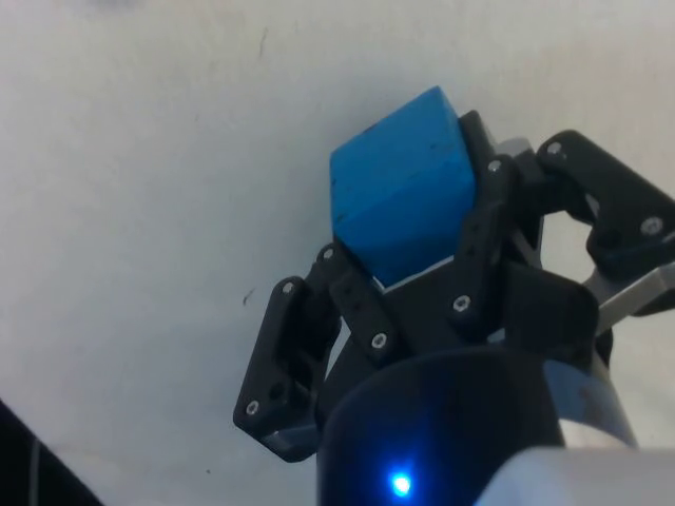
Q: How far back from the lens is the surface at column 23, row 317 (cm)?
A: 44.9
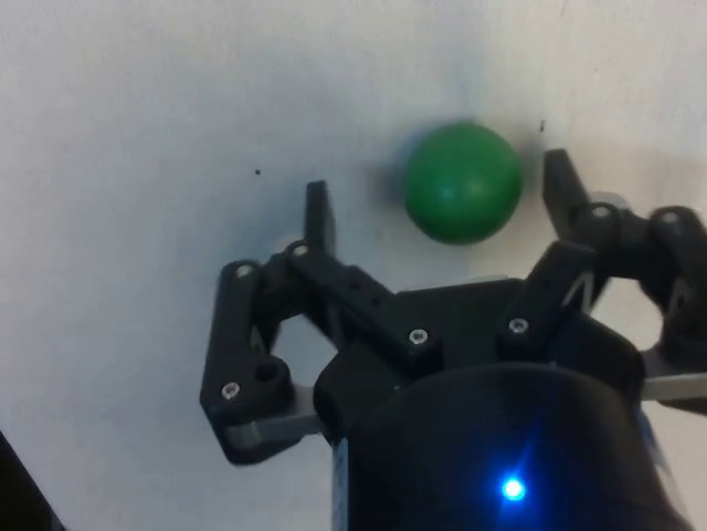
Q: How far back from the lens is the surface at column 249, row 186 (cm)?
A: 28.0
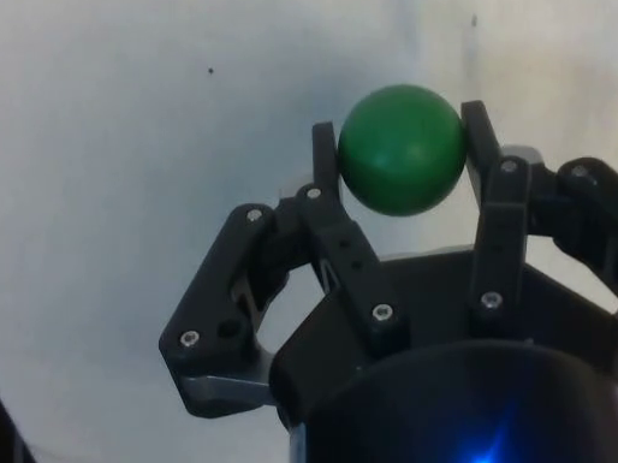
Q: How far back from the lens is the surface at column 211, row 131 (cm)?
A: 34.3
